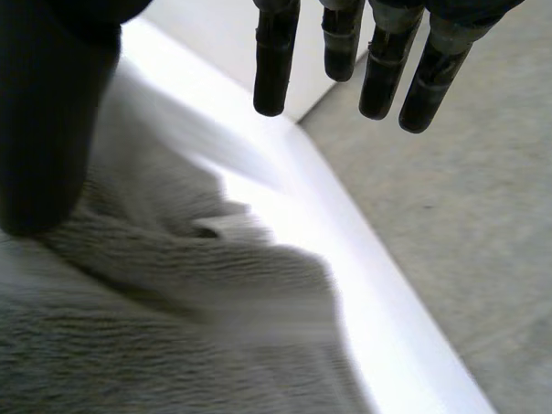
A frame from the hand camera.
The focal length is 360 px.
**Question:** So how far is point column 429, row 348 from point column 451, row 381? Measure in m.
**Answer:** approx 0.043 m

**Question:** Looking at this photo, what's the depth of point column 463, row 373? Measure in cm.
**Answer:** I'd estimate 49.1 cm.

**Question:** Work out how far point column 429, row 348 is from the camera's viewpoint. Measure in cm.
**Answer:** Looks like 46.1 cm.

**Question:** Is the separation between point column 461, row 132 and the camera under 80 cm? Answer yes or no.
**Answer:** yes

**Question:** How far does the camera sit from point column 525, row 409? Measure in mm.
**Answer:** 459 mm from the camera.

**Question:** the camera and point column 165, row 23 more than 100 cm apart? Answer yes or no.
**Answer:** no

